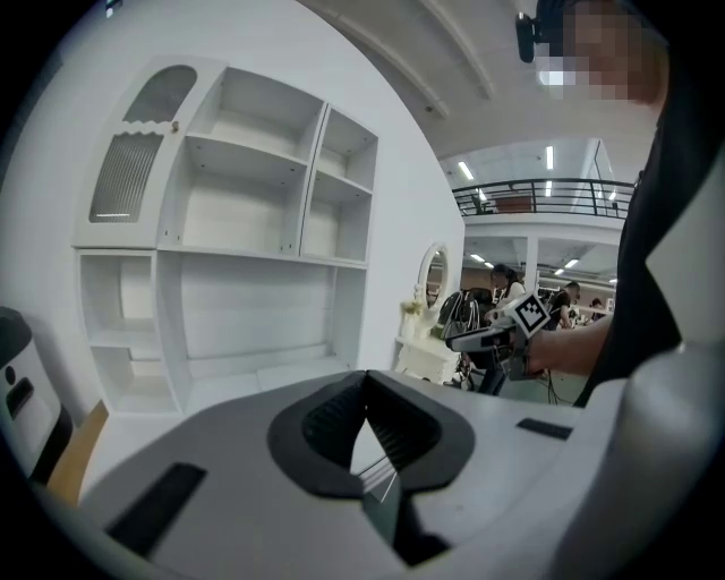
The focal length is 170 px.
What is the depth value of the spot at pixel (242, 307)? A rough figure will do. Roughly 61 centimeters from the viewpoint.
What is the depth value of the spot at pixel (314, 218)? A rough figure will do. Roughly 75 centimeters from the viewpoint.
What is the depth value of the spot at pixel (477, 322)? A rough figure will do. Roughly 121 centimeters from the viewpoint.
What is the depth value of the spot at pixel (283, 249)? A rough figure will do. Roughly 60 centimeters from the viewpoint.
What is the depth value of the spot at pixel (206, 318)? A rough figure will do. Roughly 53 centimeters from the viewpoint.
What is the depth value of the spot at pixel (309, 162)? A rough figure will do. Roughly 47 centimeters from the viewpoint.
